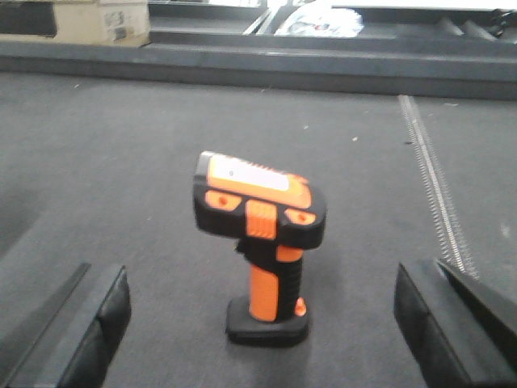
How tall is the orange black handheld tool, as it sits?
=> 19 cm.
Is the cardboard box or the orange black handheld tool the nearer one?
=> The orange black handheld tool.
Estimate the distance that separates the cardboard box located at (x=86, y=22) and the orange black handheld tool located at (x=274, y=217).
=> 87 cm.
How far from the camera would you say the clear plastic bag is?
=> 154 cm.
